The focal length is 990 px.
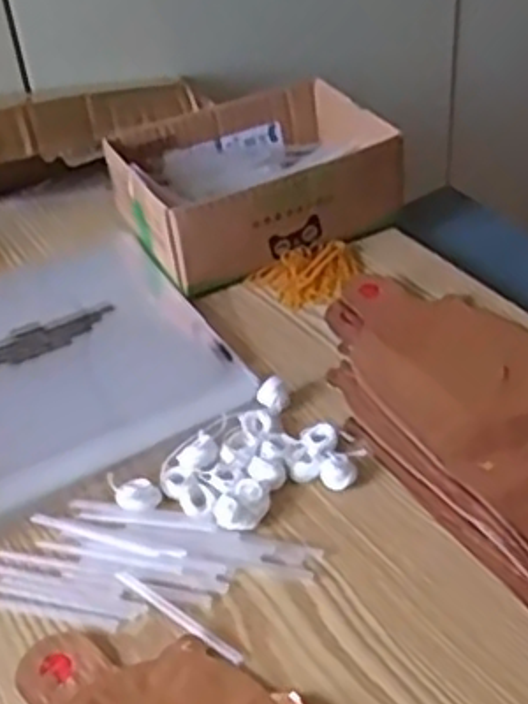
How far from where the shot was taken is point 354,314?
2.097 feet

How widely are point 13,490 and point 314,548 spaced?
175 mm

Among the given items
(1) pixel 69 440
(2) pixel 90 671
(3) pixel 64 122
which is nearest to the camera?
(2) pixel 90 671

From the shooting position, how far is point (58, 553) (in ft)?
1.699

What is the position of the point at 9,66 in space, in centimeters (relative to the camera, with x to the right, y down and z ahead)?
(-20.1, -22.6, 78.3)

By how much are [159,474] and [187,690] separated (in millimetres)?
136

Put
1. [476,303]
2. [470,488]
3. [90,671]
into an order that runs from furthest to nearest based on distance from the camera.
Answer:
[476,303], [470,488], [90,671]

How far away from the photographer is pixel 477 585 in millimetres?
482

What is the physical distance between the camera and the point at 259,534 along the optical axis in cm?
51.8

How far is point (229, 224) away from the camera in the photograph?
0.652 meters

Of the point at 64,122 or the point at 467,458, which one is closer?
the point at 467,458

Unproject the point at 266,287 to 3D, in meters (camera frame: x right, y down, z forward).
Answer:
(0.002, -0.044, 0.681)

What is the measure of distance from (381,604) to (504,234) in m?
0.328

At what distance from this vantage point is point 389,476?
542 millimetres

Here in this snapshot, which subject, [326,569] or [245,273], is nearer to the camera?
[326,569]

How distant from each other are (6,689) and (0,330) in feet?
0.881

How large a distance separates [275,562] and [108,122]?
0.433 metres

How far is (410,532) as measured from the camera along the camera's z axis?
51.2 centimetres

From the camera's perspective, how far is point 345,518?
1.721 ft

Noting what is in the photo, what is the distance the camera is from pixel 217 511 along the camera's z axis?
523 millimetres

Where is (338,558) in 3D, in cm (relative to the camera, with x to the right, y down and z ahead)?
(3.8, 10.6, 50.3)

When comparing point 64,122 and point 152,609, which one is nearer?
point 152,609
